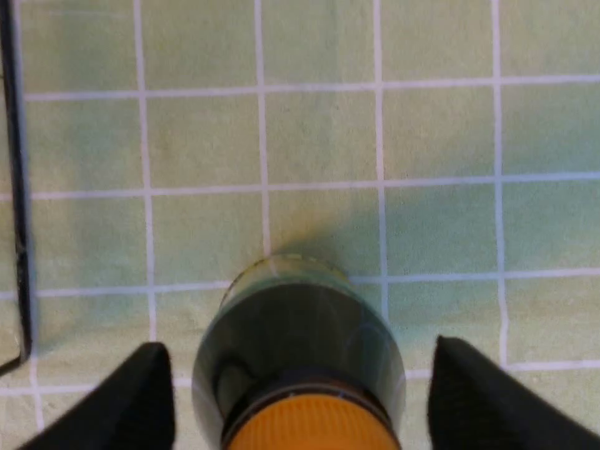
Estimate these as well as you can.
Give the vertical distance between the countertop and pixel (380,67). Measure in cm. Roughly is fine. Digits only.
0
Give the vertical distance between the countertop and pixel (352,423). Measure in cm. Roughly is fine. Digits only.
15
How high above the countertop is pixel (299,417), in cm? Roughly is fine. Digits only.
15
